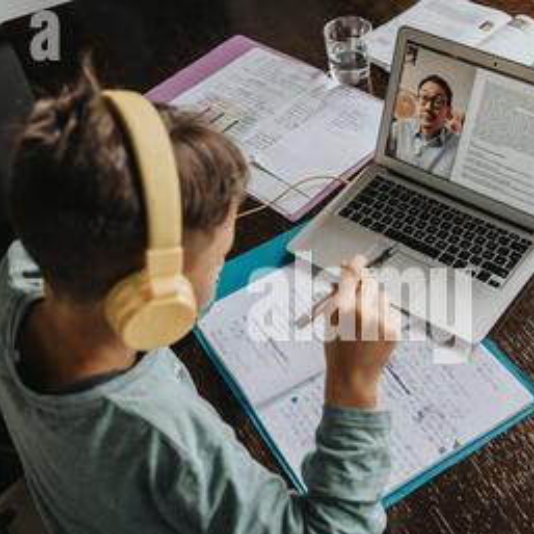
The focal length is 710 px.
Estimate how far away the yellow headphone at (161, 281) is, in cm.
56.1
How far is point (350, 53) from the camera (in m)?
1.34
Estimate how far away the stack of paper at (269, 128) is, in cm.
126.4
